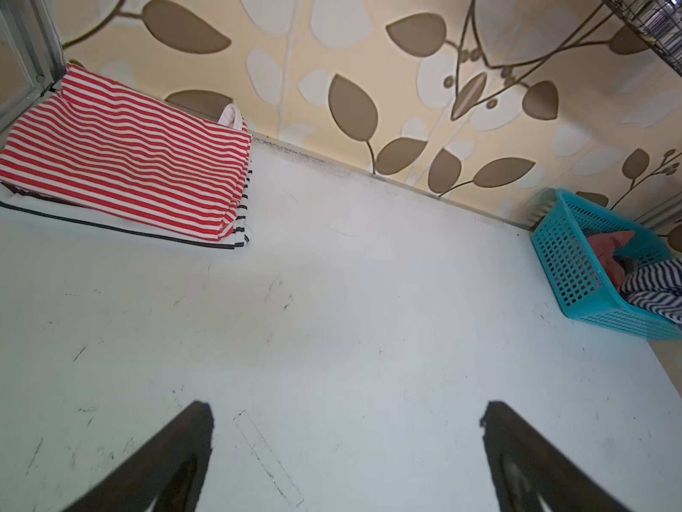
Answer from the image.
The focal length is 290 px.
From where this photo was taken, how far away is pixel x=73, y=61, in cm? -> ~42.7 cm
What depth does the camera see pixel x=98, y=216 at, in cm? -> ~29.9 cm
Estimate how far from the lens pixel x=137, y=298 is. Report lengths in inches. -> ~11.4 in
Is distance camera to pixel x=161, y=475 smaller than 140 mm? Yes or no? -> yes
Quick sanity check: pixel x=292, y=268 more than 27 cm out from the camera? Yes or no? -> yes
